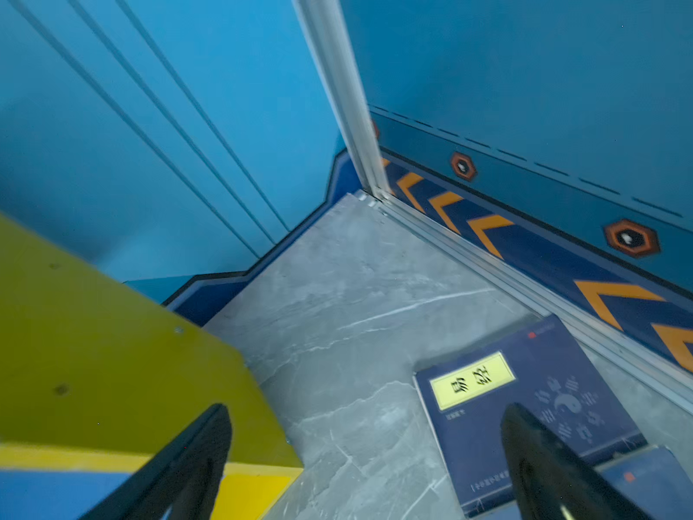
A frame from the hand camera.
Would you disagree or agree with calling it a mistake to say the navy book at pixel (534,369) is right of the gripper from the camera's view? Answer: disagree
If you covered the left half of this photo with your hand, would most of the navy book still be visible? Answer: yes
